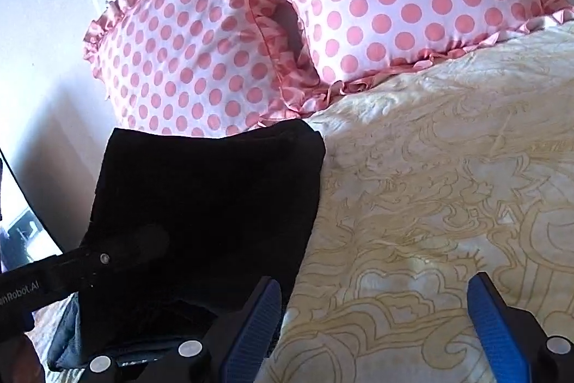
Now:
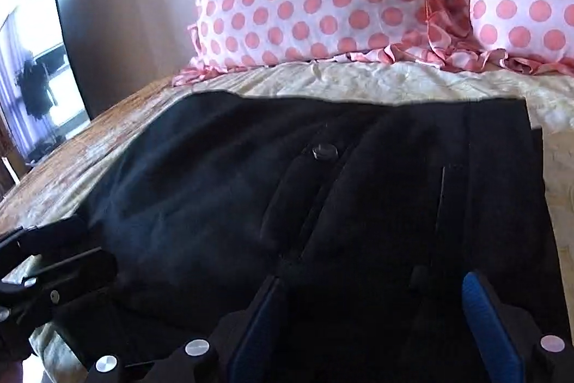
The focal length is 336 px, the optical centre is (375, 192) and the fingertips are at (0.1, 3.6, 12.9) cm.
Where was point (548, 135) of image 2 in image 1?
[357, 130]
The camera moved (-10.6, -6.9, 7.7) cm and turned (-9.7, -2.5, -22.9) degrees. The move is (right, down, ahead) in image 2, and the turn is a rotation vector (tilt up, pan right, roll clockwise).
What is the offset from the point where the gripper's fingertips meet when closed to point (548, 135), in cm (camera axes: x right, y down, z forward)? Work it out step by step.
Same point in image 1: (357, 130)
Lens distortion: too large to triangulate
Depth by eye ≈ 24.2 cm
Right of the camera ≈ 14.0 cm
Down from the camera ≈ -4.6 cm
From the fingertips = (right, down, depth) - fingertips = (14.0, -4.6, 24.2) - (0.1, 3.6, 12.9) = (13.9, -8.2, 11.3) cm
Would the fingertips close on that exact spot? no
